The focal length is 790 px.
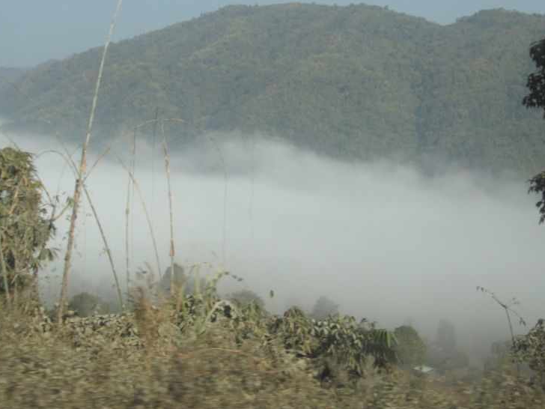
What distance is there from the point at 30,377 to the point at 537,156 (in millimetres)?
37594

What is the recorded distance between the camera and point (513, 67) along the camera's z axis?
172 ft

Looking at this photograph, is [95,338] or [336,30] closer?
[95,338]

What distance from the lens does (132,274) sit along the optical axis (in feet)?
17.2

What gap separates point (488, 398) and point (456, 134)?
47444 millimetres

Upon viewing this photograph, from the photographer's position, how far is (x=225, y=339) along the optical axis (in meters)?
4.68

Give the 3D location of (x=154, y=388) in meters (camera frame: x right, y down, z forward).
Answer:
(-0.60, 0.94, 4.11)

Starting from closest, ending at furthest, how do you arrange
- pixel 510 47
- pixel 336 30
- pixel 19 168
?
pixel 19 168
pixel 510 47
pixel 336 30

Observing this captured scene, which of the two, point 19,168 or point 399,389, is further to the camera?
point 19,168

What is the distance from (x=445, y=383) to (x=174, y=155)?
662cm

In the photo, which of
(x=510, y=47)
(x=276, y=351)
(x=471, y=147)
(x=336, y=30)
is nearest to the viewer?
(x=276, y=351)

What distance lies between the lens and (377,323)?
7.91m

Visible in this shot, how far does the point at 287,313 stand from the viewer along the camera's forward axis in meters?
7.73

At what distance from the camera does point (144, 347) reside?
4936 mm

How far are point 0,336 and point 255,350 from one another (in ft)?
5.28

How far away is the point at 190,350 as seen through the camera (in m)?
4.39

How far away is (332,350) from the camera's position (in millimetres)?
7171

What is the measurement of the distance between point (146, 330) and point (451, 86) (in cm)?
5367

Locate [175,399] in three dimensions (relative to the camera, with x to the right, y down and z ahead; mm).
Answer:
(-484, 977, 4040)

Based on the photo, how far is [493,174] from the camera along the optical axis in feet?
142

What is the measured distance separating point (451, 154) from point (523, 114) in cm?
672

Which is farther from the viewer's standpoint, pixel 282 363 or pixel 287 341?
pixel 287 341

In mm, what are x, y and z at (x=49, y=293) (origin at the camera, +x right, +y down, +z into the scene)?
(-2148, 852, 7791)
